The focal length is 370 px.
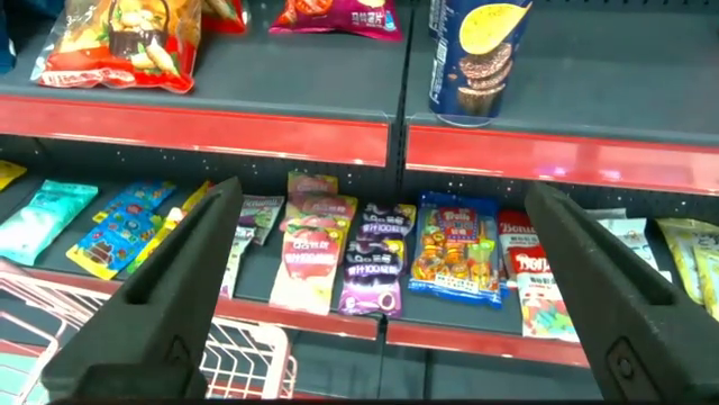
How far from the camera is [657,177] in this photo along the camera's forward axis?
1.061 ft

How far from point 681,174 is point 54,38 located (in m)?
0.639

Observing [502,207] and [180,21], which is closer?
[180,21]

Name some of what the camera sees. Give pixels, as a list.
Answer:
- pink wire cart (243, 360)

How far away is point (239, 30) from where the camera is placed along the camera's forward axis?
1.580ft

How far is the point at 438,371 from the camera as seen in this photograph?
772 mm

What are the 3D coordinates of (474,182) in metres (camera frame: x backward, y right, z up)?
(-0.757, 0.241, 0.056)

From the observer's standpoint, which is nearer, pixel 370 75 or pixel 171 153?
pixel 370 75

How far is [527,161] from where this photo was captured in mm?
331

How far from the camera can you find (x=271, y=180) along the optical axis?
33.77 inches

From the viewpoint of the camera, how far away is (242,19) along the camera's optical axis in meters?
0.483

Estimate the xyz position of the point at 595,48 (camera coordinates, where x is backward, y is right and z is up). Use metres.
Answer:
(-0.433, 0.281, 0.189)

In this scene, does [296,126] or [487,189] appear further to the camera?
[487,189]

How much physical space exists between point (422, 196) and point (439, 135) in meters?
0.434

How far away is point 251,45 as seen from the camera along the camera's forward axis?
45.4 cm

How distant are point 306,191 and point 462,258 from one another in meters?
0.338

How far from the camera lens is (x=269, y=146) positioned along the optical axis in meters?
0.361

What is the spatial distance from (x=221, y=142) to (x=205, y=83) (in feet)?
0.237
